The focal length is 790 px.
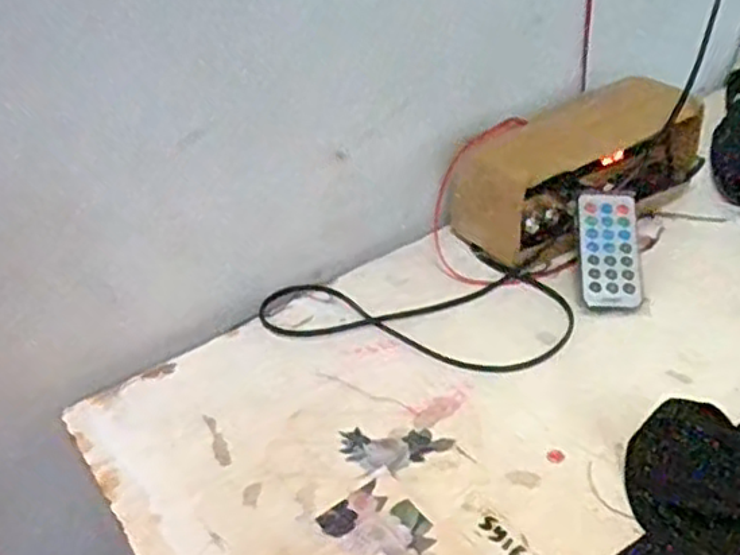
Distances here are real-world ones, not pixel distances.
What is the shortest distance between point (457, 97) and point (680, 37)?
223 mm

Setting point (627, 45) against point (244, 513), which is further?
point (627, 45)

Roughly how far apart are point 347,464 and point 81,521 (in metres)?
0.240

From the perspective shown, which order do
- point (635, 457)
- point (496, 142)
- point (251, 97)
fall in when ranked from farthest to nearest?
point (496, 142)
point (251, 97)
point (635, 457)

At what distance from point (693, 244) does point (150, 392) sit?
0.383 metres

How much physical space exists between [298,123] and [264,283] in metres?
0.116

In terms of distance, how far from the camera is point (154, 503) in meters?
0.426

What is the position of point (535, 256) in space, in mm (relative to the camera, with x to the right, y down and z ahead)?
(116, -15, 556)

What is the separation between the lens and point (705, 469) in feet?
1.298

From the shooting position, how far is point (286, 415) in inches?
18.43

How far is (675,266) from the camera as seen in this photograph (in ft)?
1.781

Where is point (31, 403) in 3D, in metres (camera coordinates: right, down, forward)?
(-0.208, 0.078, 0.487)

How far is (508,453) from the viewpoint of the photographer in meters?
0.437

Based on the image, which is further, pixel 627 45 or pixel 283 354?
pixel 627 45

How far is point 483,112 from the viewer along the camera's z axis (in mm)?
582

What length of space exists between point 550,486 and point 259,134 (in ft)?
0.872

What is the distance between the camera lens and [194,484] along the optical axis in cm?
43.5

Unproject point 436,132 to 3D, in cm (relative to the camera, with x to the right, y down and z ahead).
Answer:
(4.8, -10.4, 57.1)

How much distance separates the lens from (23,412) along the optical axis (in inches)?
19.19

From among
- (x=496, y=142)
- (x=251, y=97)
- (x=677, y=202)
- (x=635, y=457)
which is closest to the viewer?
(x=635, y=457)

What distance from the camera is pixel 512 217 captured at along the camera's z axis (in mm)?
532

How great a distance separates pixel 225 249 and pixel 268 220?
3.5 cm
